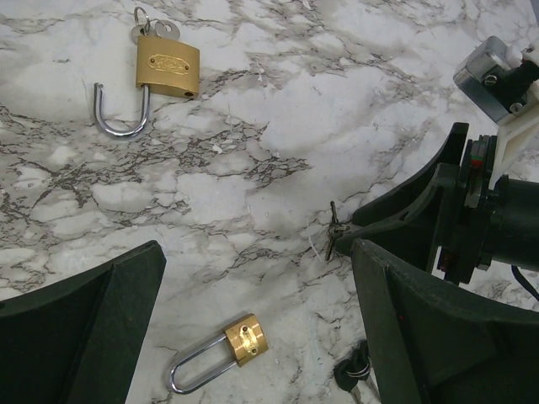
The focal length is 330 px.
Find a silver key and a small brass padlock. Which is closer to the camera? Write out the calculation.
Silver key: pixel (167, 29), depth ~ 26.9 cm
Small brass padlock: pixel (244, 336), depth ~ 24.3 cm
Comparison: 24.3 < 26.9
Closer: small brass padlock
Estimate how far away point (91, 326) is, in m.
0.089
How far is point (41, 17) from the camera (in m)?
0.239
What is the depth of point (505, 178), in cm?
21.2
